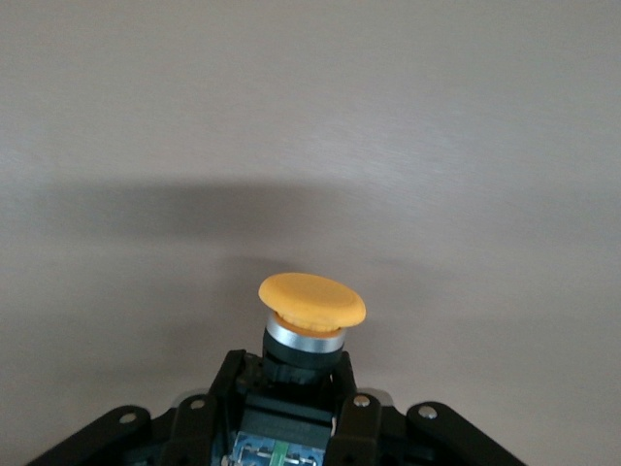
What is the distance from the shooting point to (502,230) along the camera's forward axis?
197mm

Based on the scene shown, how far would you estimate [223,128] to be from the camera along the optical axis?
0.618ft

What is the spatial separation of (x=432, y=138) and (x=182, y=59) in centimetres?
13.0

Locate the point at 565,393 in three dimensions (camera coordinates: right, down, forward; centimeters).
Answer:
(14.1, 8.9, 20.8)

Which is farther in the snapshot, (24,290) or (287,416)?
(24,290)

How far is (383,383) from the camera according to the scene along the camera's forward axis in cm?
20.6

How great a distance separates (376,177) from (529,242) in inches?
3.49

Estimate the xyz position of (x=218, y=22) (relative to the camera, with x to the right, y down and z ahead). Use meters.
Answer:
(-0.046, -0.104, 0.182)

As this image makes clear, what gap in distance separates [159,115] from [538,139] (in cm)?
19.3

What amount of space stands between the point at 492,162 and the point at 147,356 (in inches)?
8.26

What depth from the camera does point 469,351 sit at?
0.671 ft

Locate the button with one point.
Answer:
(310, 304)

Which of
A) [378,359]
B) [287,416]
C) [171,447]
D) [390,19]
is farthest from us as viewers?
[378,359]

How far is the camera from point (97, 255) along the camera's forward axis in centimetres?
19.5

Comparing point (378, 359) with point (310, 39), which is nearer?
point (310, 39)

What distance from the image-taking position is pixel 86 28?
0.182 m

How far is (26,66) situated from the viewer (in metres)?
0.184

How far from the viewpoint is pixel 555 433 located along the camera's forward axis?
21.1 cm
